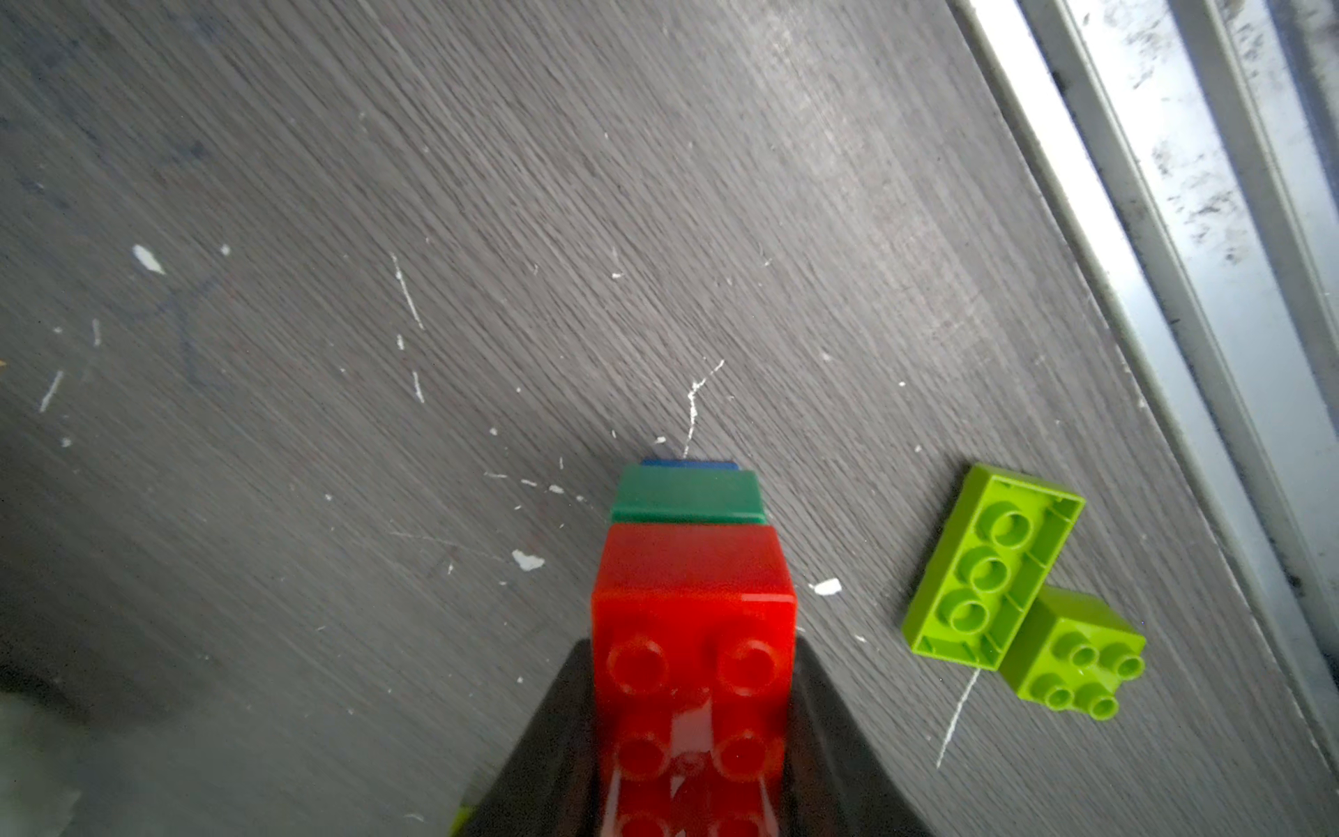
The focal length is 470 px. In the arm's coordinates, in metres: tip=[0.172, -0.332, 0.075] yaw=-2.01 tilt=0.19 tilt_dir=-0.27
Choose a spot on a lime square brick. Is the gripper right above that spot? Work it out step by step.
Lime square brick: at (1076, 649)
Where the gripper would land: (682, 667)
Offset right in the picture ≈ 0.123 m
Offset up in the picture ≈ -0.037 m, after correcting for the viewing angle (in raw pixels, the point is above the landing spot)
Picture right, in the arm's axes = (cos(yaw), sin(yaw)) = (cos(-2.01), sin(-2.01)) = (-0.425, -0.905)
Picture up, in the arm's axes = (-sin(yaw), cos(yaw)) = (0.905, -0.425)
Move = offset right × picture right + offset up × picture up = 0.123 × (-0.425, -0.905) + (-0.037) × (0.905, -0.425) = (-0.086, -0.096) m
Goal = tip + move = (0.172, -0.332) + (-0.086, -0.096) = (0.086, -0.428) m
Distance to move = √((-0.086)² + (-0.096)²) = 0.129 m
Lined up (within 0.02 m)? 0.129 ≥ 0.02, so no
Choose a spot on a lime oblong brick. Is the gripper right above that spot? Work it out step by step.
Lime oblong brick: at (1011, 518)
Where the gripper would land: (682, 667)
Offset right in the picture ≈ 0.106 m
Offset up in the picture ≈ -0.002 m
Picture right, in the arm's axes = (cos(yaw), sin(yaw)) = (cos(-2.01), sin(-2.01)) = (-0.425, -0.905)
Picture up, in the arm's axes = (-sin(yaw), cos(yaw)) = (0.905, -0.425)
Move = offset right × picture right + offset up × picture up = 0.106 × (-0.425, -0.905) + (-0.002) × (0.905, -0.425) = (-0.047, -0.095) m
Goal = tip + move = (0.172, -0.332) + (-0.047, -0.095) = (0.125, -0.427) m
Distance to move = √((-0.047)² + (-0.095)²) = 0.106 m
Lined up (within 0.02 m)? 0.106 ≥ 0.02, so no
